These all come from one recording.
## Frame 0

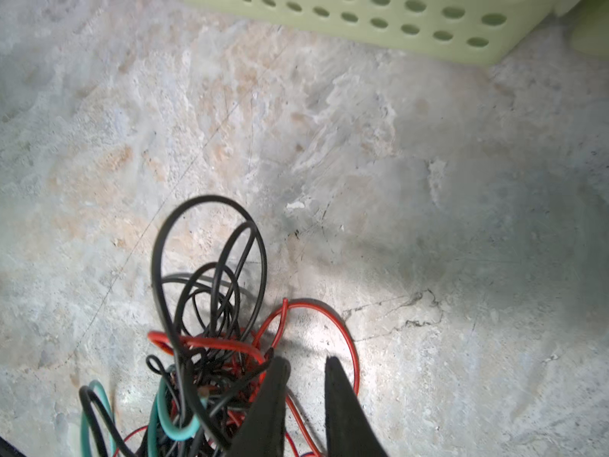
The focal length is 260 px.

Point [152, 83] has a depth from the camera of 180mm.
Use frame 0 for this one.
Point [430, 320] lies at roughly 145mm from the camera.
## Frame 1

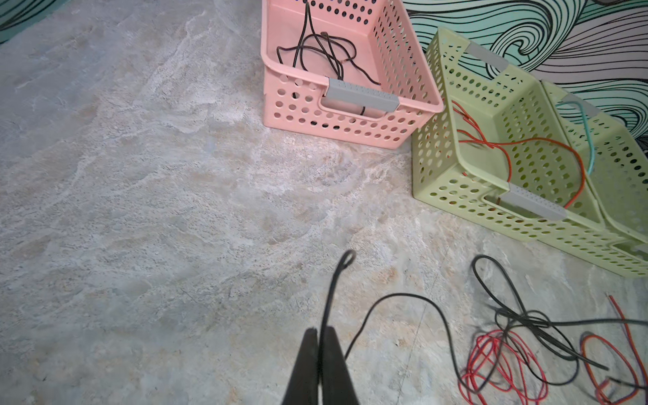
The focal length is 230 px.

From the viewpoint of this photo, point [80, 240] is 179mm away.
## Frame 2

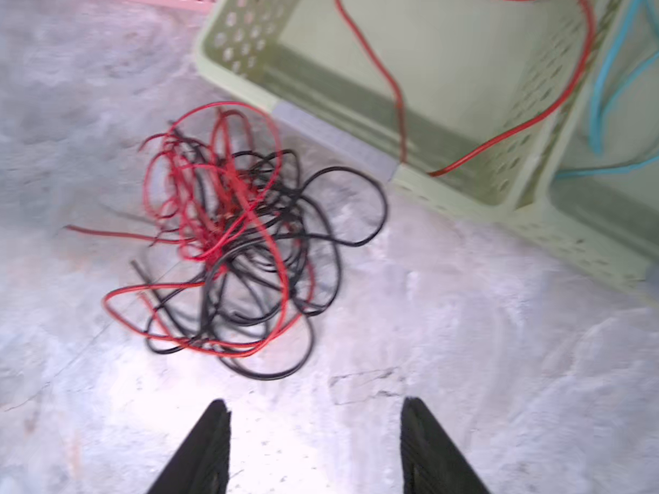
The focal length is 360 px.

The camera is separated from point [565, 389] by 273mm.
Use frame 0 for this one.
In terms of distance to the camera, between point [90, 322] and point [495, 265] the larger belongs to point [90, 322].
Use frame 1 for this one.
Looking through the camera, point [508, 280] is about 295mm away.
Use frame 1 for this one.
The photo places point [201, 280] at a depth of 193mm.
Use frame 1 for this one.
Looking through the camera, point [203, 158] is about 240mm away.
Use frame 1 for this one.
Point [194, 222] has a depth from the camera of 210mm.
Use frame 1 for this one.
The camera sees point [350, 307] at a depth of 220mm.
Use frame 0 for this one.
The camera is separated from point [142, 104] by 183mm.
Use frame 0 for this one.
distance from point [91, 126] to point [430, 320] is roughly 270mm
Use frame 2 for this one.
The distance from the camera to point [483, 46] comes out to 285mm.
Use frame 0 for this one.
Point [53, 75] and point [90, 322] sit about 188mm from each other.
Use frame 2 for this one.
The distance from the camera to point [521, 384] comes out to 275mm.
